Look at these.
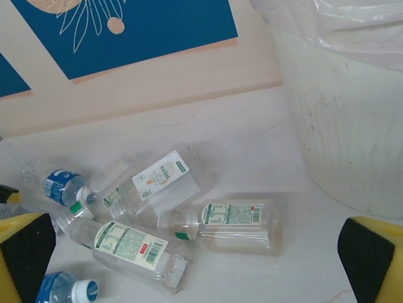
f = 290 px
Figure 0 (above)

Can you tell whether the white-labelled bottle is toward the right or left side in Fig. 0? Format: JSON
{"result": "left"}
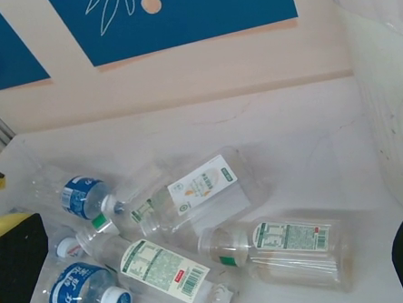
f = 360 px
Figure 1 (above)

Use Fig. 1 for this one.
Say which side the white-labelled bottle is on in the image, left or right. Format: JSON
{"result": "right"}
